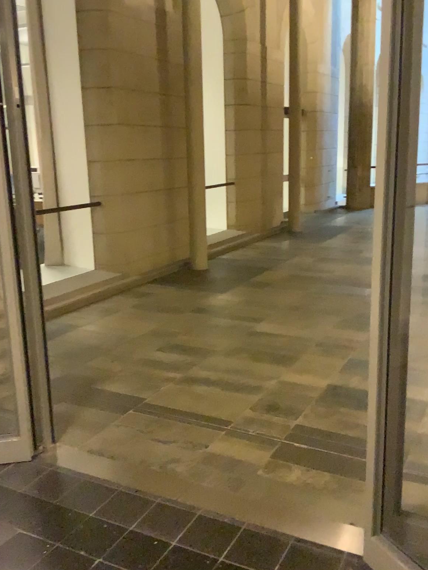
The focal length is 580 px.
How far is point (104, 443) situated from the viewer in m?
3.00

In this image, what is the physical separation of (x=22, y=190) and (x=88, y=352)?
1.97 metres

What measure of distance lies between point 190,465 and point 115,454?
39cm

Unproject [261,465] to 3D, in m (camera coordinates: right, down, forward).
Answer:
(0.22, 0.85, 2.79)

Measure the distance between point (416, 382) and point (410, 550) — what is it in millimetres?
1725

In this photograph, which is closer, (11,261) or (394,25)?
(394,25)

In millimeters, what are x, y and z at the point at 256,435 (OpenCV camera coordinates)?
(220, 784, 3081)

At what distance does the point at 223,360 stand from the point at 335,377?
79 centimetres

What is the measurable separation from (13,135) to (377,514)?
2149mm

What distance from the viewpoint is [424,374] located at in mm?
3878

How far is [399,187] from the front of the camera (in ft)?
5.99

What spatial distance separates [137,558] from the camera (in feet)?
7.14

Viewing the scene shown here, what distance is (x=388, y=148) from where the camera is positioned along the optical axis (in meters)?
1.77

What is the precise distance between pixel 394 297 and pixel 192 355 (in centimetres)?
253

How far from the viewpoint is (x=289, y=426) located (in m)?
3.16

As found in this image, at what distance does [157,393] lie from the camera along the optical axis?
142 inches

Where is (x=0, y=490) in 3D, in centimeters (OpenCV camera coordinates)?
(-96, 92, 263)

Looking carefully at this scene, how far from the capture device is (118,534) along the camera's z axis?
7.59 feet

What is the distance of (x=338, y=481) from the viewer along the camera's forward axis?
265cm
